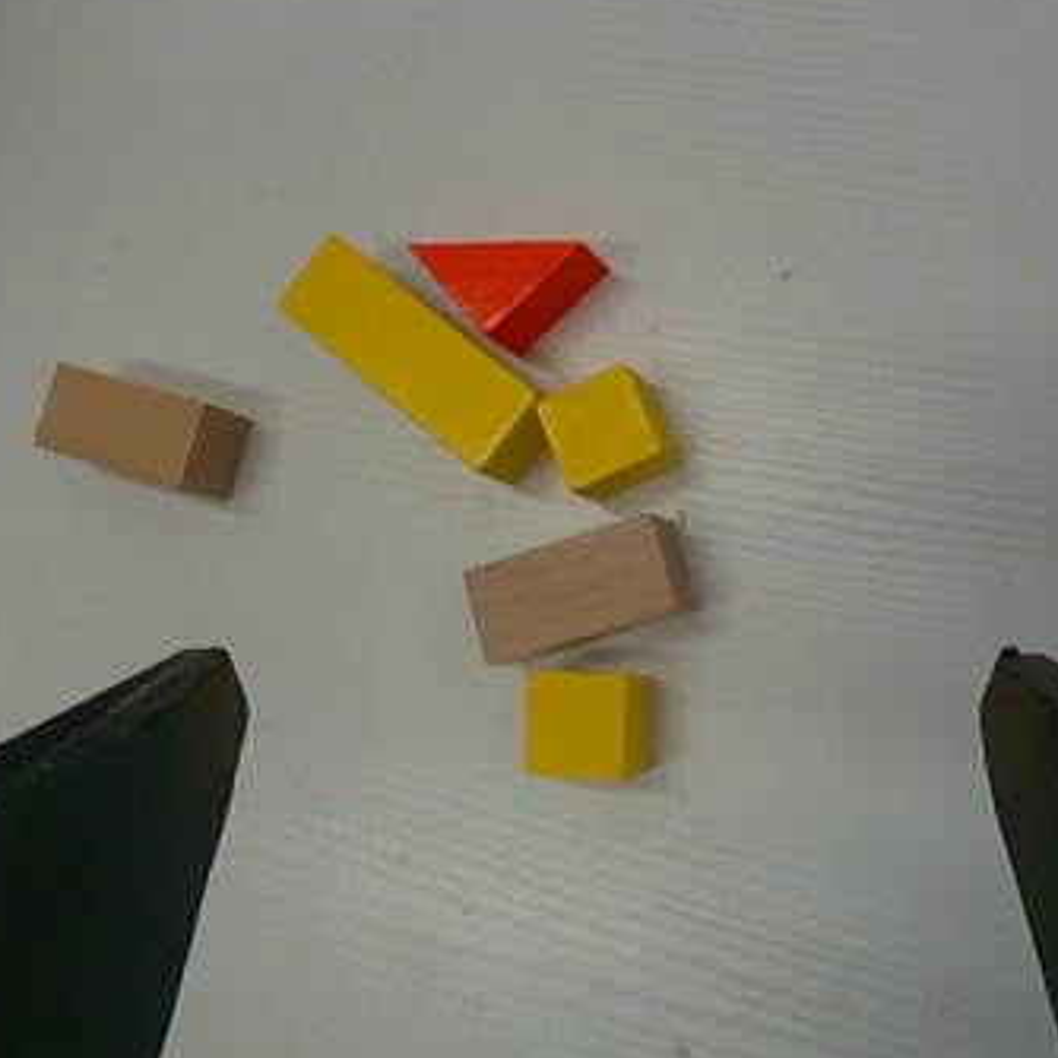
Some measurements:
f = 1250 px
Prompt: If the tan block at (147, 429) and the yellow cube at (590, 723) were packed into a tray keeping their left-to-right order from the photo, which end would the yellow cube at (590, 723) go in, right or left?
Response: Right.

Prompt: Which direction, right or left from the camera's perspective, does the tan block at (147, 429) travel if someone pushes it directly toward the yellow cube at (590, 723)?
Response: Right.

